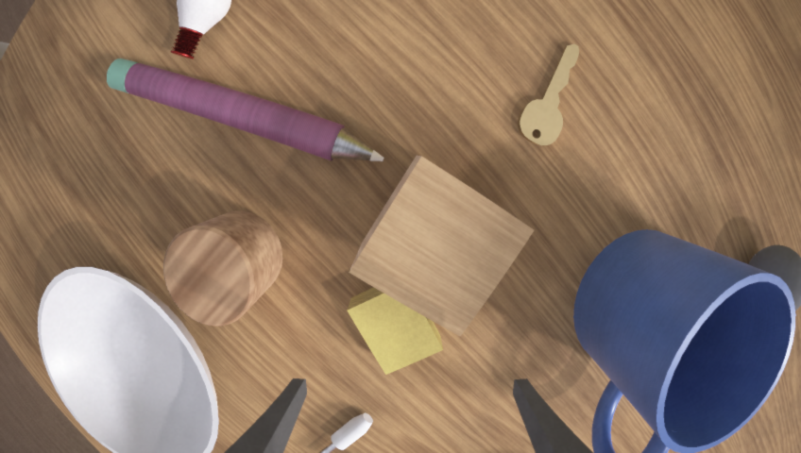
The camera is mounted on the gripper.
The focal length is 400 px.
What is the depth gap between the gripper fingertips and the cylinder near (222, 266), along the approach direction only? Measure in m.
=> 0.026 m ahead.
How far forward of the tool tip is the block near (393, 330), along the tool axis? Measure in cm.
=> Roughly 5.3 cm.
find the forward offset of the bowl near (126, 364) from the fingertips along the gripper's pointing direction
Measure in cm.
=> Around 6.3 cm forward.
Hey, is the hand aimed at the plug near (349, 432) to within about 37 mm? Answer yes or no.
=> No
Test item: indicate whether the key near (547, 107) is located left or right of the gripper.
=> right
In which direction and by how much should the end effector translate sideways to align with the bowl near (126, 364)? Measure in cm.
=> 16.2 cm to the left or so.
